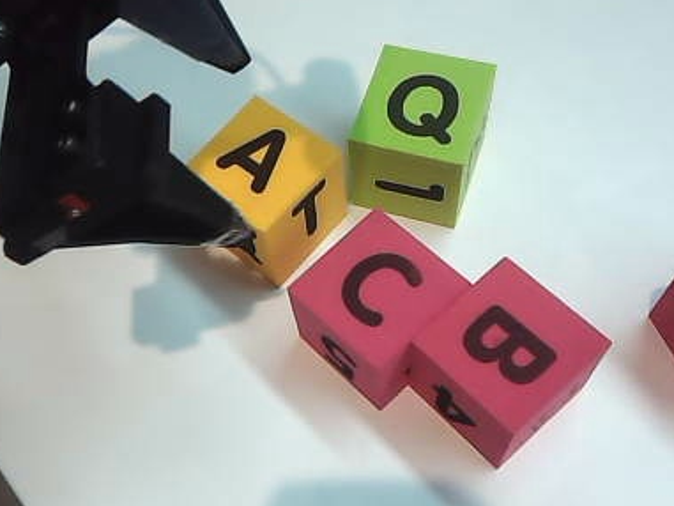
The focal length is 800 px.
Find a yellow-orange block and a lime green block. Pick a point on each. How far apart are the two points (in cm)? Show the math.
Yellow-orange block: at (275, 167), depth ≈ 33.9 cm
Lime green block: at (423, 114), depth ≈ 33.9 cm
Offset in the image plane ≈ 6.6 cm
Depth offset = 33.9 - 33.9 = 0.0 cm
Total distance = √(offset in the image plane² + depth offset²) = √(6.6² + 0.0²) = 6.6 cm
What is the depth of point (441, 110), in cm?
33.8
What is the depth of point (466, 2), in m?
0.419
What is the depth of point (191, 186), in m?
0.250
